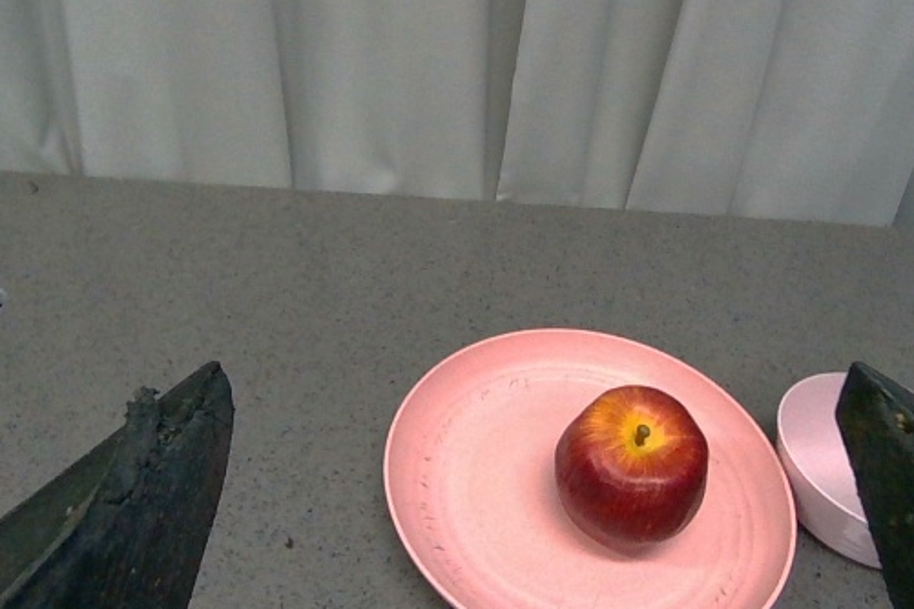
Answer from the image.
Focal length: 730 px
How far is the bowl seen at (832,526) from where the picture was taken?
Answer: 15.4 inches
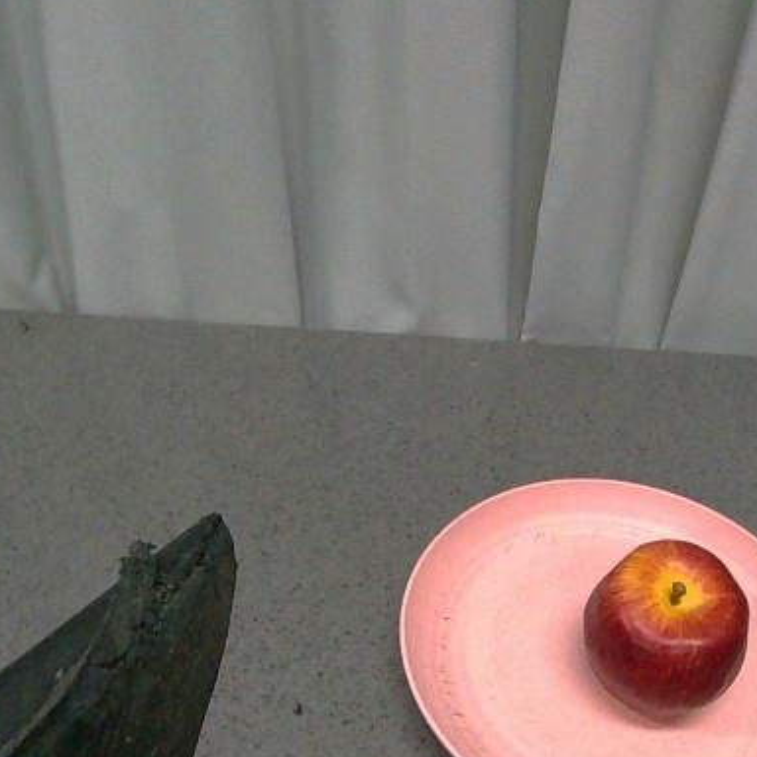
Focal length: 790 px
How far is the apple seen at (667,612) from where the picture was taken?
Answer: 14.3 inches
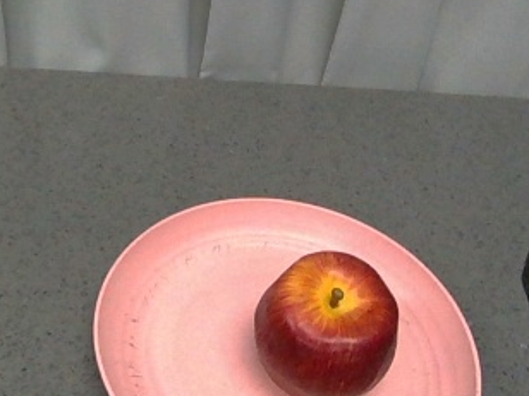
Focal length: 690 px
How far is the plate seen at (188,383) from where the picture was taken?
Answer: 15.7 inches
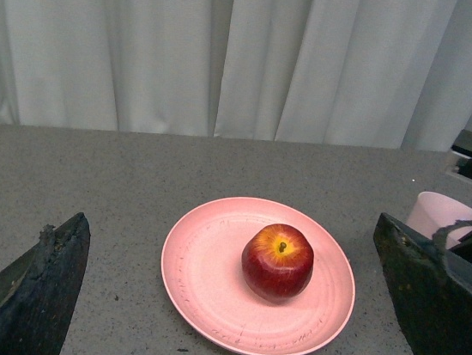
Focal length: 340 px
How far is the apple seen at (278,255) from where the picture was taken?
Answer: 14.2 inches
